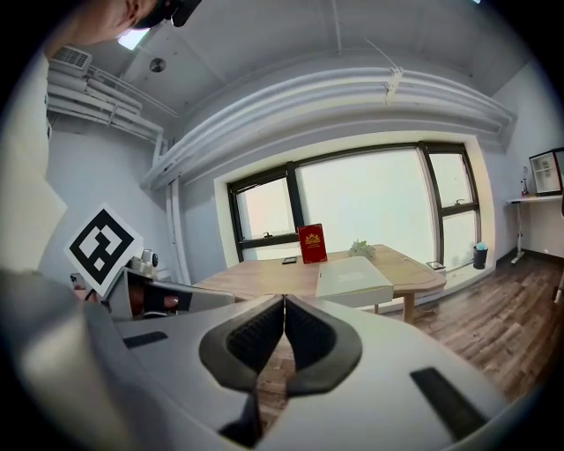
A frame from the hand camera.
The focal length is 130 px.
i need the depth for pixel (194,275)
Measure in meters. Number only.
1.693

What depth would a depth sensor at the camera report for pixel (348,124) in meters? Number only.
1.044

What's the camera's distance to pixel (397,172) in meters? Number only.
1.194

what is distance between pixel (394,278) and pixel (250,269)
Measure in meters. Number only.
0.955

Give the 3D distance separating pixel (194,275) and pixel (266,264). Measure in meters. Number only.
1.372

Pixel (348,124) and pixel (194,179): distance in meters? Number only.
2.057

